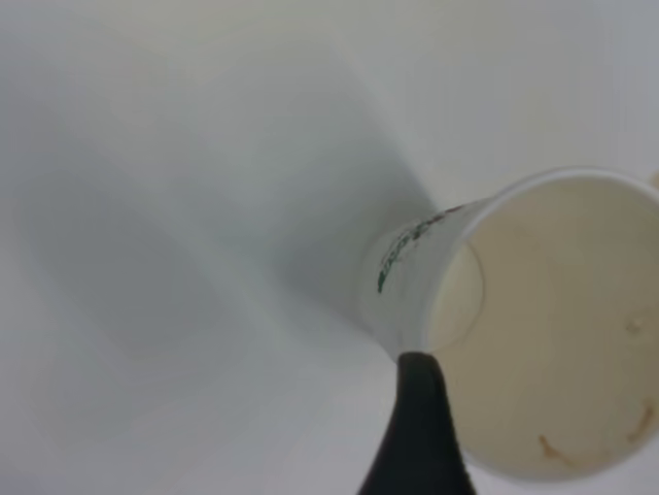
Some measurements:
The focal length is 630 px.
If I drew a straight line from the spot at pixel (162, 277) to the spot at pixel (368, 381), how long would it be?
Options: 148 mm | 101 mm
101 mm
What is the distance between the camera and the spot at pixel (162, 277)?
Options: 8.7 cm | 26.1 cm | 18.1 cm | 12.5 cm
26.1 cm
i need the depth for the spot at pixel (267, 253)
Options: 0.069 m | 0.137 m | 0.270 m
0.270 m
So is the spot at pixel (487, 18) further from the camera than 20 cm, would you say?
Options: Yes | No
Yes
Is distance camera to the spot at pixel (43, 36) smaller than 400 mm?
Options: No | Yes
Yes
